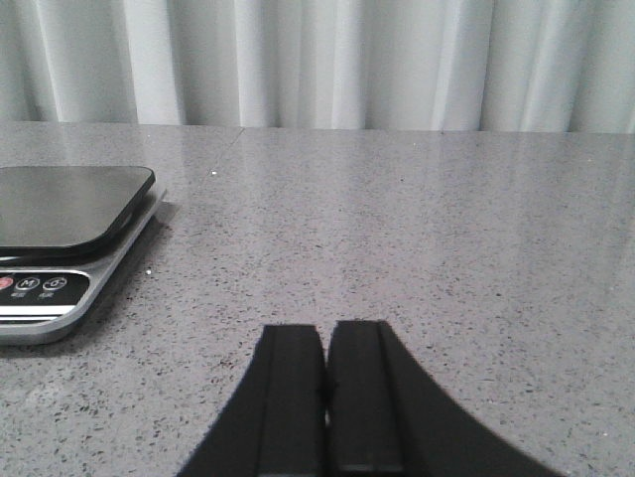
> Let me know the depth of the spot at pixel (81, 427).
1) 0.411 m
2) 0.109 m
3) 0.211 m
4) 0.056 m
3
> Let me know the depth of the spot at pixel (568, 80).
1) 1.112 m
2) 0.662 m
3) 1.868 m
2
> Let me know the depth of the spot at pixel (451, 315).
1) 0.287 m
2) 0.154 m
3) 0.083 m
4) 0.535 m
1
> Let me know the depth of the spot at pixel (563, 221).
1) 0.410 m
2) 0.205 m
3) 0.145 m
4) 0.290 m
1
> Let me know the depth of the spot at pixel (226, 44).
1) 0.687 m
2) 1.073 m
1
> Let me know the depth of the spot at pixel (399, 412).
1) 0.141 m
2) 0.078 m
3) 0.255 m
2
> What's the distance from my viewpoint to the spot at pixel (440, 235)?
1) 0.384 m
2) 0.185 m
1
